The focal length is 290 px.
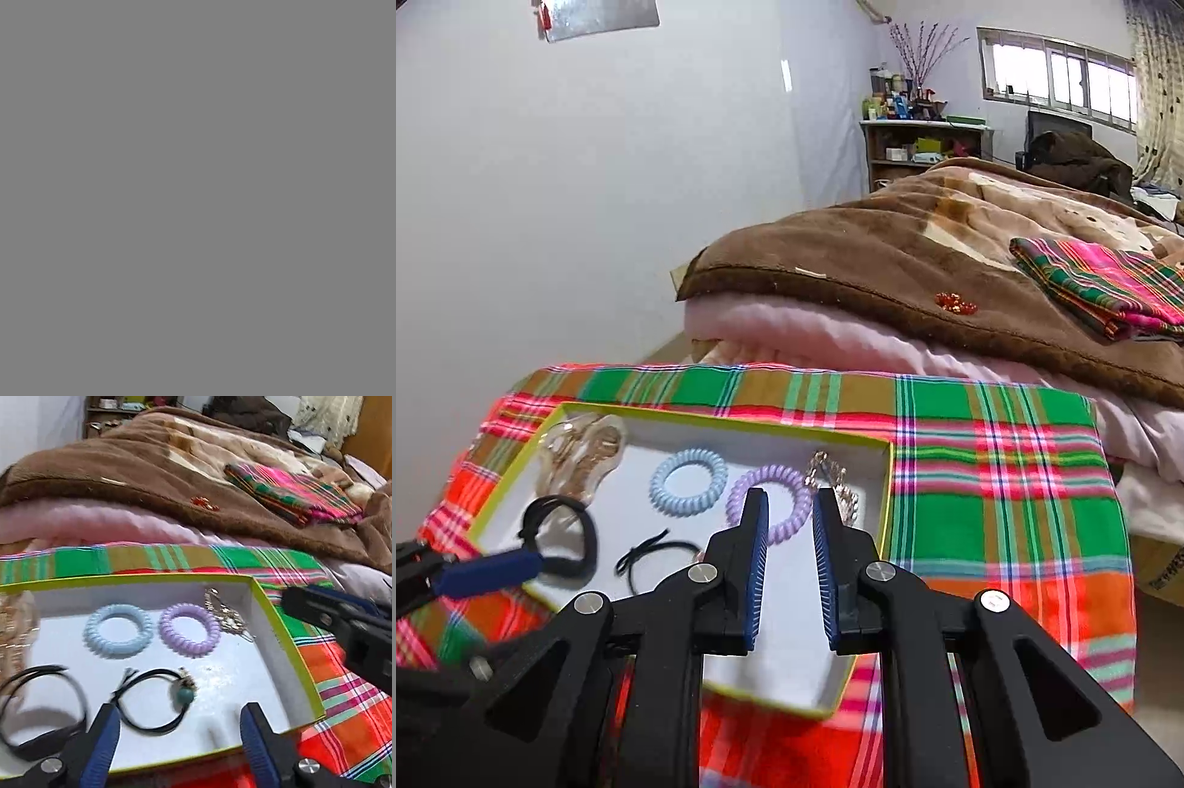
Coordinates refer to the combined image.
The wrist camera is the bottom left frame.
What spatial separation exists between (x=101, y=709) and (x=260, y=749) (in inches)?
2.51

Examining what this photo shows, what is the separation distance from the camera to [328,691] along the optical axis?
0.23m

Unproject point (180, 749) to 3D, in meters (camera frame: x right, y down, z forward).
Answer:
(-0.009, 0.103, 0.169)

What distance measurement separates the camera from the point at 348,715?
21.8 centimetres

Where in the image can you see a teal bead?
(185, 696)

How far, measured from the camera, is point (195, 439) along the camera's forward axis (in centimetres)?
81.4

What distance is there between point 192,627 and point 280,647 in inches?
3.09

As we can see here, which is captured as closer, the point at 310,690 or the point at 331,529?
the point at 310,690

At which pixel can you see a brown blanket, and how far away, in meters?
(98,473), 0.429 meters

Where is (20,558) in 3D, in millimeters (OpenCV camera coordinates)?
(-187, -42, 267)

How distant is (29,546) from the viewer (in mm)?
410

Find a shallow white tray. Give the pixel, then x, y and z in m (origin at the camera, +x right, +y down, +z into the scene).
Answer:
(286, 651), at (0.076, 0.048, 0.229)

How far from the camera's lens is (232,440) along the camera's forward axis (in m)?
1.00

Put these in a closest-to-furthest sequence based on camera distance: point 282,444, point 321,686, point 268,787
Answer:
point 268,787 < point 321,686 < point 282,444

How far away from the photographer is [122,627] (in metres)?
0.23

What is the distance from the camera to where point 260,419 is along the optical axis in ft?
6.30

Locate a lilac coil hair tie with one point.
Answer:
(189, 630)

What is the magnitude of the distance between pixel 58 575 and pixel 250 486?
0.55 metres

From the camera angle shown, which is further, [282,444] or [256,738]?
[282,444]

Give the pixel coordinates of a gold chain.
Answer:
[225,612]

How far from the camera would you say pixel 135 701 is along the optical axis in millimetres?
188

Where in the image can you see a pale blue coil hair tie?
(111, 631)

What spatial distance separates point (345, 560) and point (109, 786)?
22.37 inches
